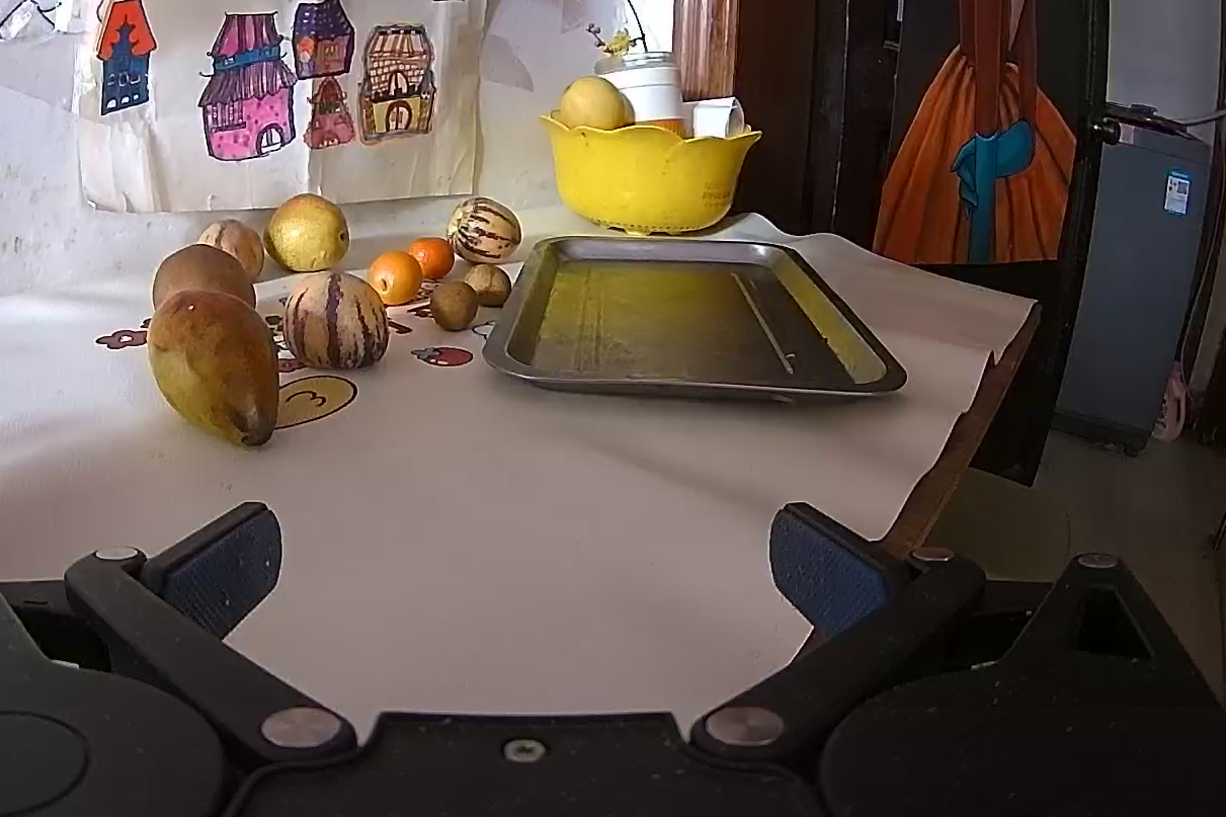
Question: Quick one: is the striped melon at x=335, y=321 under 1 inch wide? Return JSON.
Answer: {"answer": false}

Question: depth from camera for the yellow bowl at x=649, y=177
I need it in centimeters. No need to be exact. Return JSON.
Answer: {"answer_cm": 64}

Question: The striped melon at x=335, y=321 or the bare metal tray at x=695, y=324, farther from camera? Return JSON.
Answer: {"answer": "bare metal tray"}

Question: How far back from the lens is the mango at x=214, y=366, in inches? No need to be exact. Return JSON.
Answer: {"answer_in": 10}

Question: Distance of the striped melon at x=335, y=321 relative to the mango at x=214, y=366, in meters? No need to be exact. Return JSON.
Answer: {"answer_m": 0.08}

